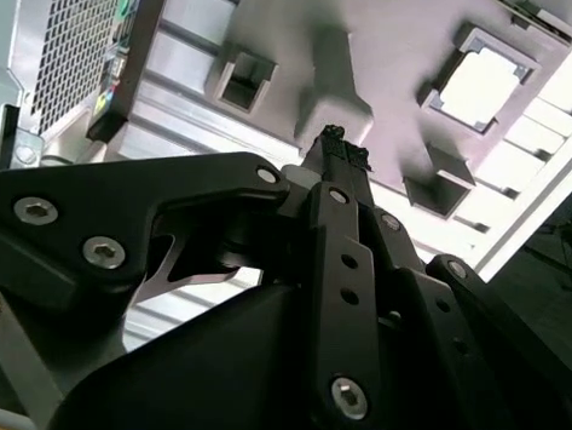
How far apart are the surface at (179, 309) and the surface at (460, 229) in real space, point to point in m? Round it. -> ~0.28 meters
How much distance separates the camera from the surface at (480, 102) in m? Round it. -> ~0.33 meters
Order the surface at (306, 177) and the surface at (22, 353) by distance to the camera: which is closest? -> the surface at (22, 353)
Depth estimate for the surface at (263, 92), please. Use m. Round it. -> ~0.31 meters
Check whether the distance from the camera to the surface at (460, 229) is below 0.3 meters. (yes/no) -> no
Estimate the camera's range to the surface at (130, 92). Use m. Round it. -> ~0.34 meters
